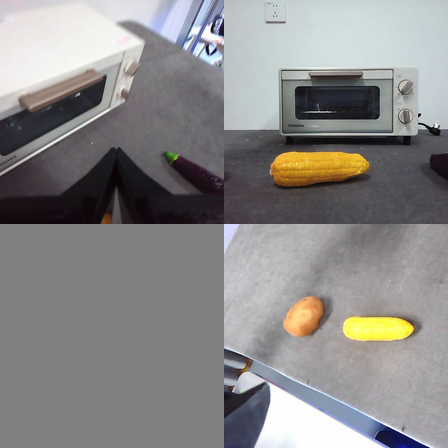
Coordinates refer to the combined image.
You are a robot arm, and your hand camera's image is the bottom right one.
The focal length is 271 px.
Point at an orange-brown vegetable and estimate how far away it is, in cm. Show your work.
Location: (304, 315)
Edges: (294, 336), (314, 296)
Apparent size = sqrt((314 - 294)^2 + (336 - 296)^2) = 45 px
True size: about 9.0 cm
Depth = focal length * true size / apparent size = 271 * 9.0 / 45 = 54.2 cm
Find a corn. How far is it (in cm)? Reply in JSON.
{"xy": [378, 328], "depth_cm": 45.8}
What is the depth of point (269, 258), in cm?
74.7
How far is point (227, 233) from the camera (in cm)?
141.4
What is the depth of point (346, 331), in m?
0.490
